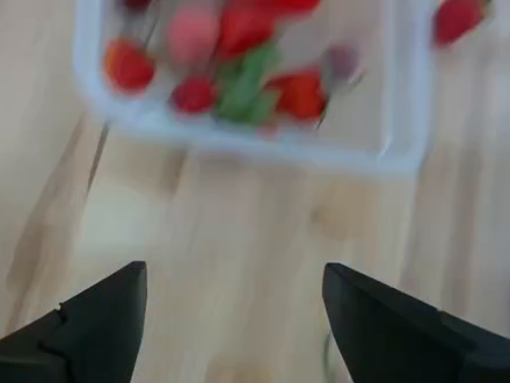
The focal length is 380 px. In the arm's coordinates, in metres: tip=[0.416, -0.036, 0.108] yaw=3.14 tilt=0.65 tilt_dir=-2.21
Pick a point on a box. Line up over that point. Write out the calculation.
Box: pixel (385, 116)
Where the gripper would land: (147, 276)
Gap right in the picture ≈ 0.172 m
Gap up in the picture ≈ 0.113 m
Picture right, in the arm's axes = (cos(yaw), sin(yaw)) = (cos(3.14), sin(3.14)) = (-1.000, 0.002)
Picture up, in the arm's axes = (-sin(yaw), cos(yaw)) = (-0.002, -1.000)
Move = gap right × picture right + gap up × picture up = 0.172 × (-1.000, 0.002) + 0.113 × (-0.002, -1.000) = (-0.172, -0.113) m
Target = tip + move = (0.416, -0.036) + (-0.172, -0.113) = (0.244, -0.149) m
Distance to move = √((-0.172)² + (-0.113)²) = 0.206 m
Lined up before moving (within 0.02 m)? 0.206 ≥ 0.02, so no
